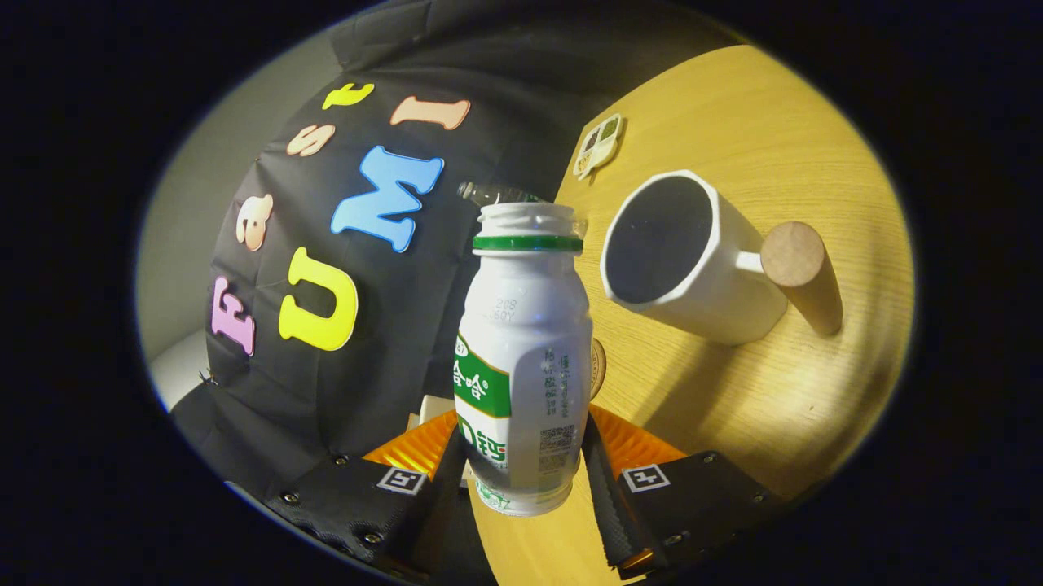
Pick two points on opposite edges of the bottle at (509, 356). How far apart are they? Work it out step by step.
Physical span ≈ 4.8 cm
Opposite edges: (456, 355), (590, 359)
Span in pixels = √((590 - 456)² + (359 - 355)²) = 134 px
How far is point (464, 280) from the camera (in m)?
0.713
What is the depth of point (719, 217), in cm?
7.1
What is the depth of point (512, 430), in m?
0.084
